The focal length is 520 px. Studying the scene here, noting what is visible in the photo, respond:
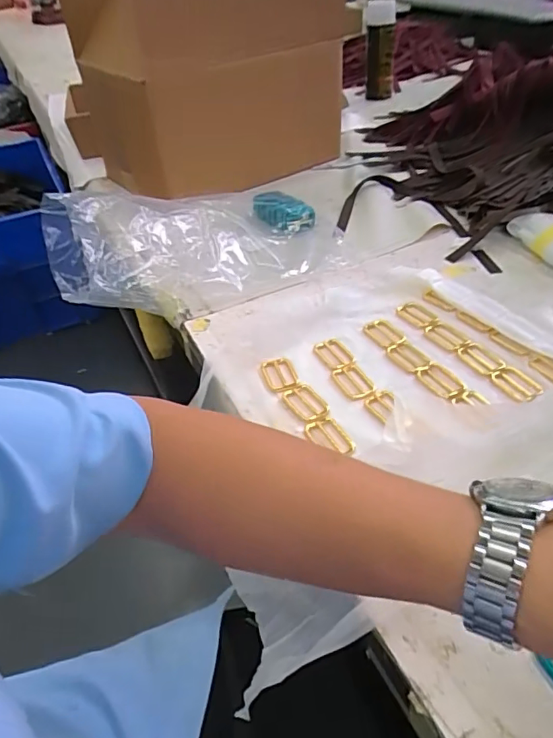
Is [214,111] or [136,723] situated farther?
[214,111]

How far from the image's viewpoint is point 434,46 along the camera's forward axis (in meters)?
1.406

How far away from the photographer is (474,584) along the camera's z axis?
0.699 feet

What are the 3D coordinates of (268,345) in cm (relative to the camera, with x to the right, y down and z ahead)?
(-0.9, -2.5, 55.4)

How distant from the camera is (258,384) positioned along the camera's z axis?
52.6 cm

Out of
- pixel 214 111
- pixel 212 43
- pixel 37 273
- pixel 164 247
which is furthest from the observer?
pixel 37 273

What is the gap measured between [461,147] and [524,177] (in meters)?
0.226

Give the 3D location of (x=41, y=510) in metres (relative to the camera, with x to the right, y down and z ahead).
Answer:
(-0.105, 0.063, 0.234)

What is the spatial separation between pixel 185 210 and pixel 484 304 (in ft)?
1.191

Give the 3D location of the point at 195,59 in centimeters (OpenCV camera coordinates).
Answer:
(-11.6, -44.7, 75.9)

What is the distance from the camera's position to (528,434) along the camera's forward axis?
41.5 cm

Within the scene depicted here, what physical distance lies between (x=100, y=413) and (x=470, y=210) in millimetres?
642

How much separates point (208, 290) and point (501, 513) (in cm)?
46.5

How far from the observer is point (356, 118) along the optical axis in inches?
46.54

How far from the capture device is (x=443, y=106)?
3.221 feet

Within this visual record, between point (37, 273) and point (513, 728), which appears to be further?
point (37, 273)

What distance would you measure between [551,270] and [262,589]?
0.497 metres

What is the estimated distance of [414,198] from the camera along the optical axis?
80.6cm

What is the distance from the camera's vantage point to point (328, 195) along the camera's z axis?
84.4 centimetres

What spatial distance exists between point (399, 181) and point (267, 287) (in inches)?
14.82

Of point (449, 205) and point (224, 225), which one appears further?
point (449, 205)

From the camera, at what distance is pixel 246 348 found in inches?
22.04

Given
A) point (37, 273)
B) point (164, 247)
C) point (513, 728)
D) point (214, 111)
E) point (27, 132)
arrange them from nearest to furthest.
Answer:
1. point (513, 728)
2. point (164, 247)
3. point (214, 111)
4. point (37, 273)
5. point (27, 132)
